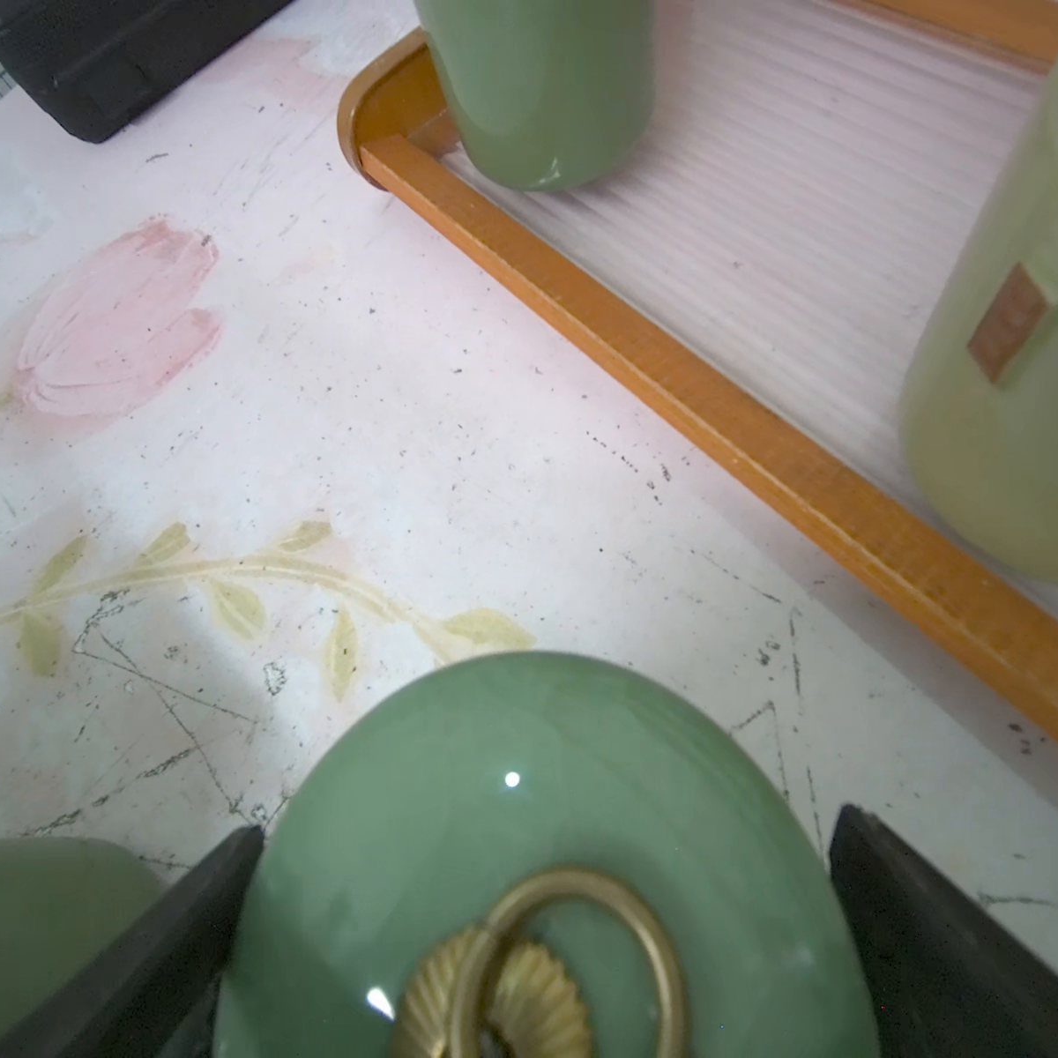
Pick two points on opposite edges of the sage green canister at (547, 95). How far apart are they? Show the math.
Actual span ≈ 7.0 cm
Opposite edges: (444, 95), (652, 95)
Apparent span = 652 − 444 = 208 px
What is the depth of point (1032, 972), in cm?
6.2
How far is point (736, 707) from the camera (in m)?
0.155
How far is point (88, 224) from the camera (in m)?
0.305
